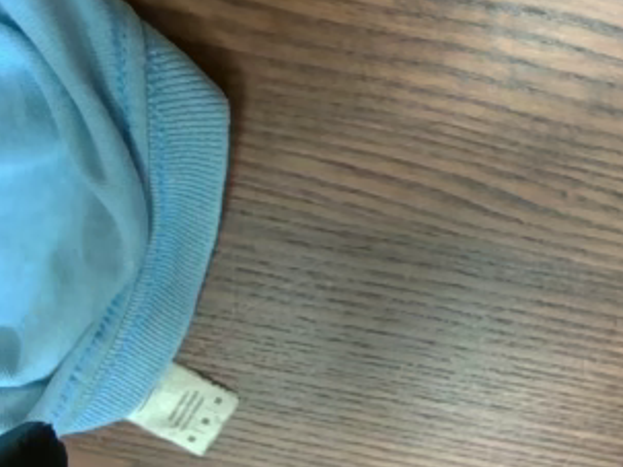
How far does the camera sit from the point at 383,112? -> 15.9 centimetres or so.
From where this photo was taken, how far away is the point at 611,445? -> The depth is 18.7 centimetres.
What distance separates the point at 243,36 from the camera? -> Roughly 15.7 centimetres.
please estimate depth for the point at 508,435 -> The point at 508,435 sits about 19.1 centimetres away.
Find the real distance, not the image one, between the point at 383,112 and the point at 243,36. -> They're about 3.7 centimetres apart.
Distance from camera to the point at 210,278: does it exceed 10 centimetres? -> yes
